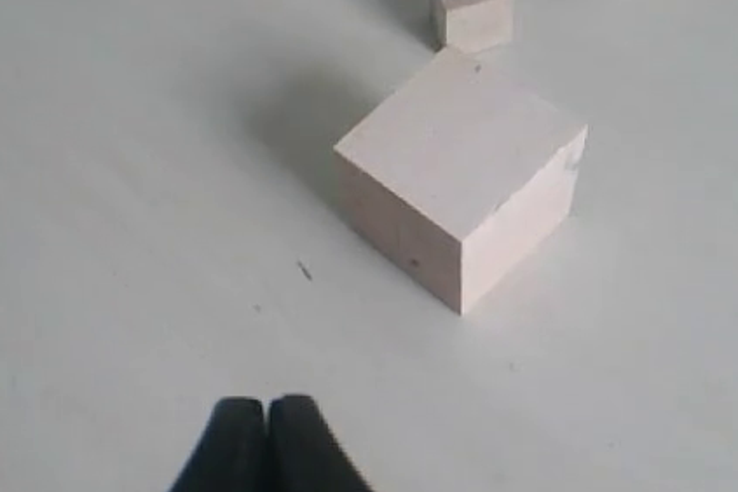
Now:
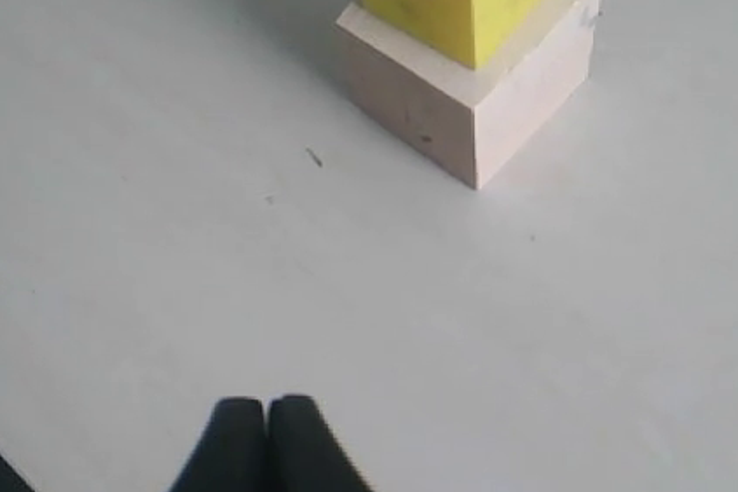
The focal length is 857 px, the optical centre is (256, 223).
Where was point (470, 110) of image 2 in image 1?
[458, 242]
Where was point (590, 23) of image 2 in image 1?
[573, 167]
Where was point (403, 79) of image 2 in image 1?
[396, 206]
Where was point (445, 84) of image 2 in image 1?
[436, 216]
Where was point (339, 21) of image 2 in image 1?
[337, 147]
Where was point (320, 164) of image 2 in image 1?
[309, 278]
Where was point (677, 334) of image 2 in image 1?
[649, 476]
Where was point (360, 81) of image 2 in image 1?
[353, 202]
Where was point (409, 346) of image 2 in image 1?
[386, 468]
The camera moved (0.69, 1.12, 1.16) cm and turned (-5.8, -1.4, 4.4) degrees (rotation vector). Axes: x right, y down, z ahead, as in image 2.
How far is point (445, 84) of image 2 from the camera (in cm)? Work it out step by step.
Match in image 1: (436, 216)
Lens distortion: small
With the camera's turn undone = (436, 216) rotated by (5.8, 1.4, -4.4) degrees = (455, 114)
Shift in y = 114 − 84 = 30 px
Pixels from centre = 114 − 223 = -109 px
Depth = (focal length × move down − pixels from centre × move ahead) / shift = (857 × 1.12 − (-109) × 1.16) / 30 = (959.84 − (-126.44)) / 30 = 1086.28 / 30 = 36.2 cm
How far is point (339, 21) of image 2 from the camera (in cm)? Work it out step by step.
Match in image 1: (337, 147)
Lens distortion: small
With the camera's turn undone = (337, 147) rotated by (5.8, 1.4, -4.4) degrees = (350, 51)
Shift in y = 51 − 21 = 30 px
Pixels from centre = 51 − 223 = -172 px
Depth = (focal length × move down − pixels from centre × move ahead) / shift = (857 × 1.12 − (-172) × 1.16) / 30 = (959.84 − (-199.52)) / 30 = 1159.36 / 30 = 38.6 cm
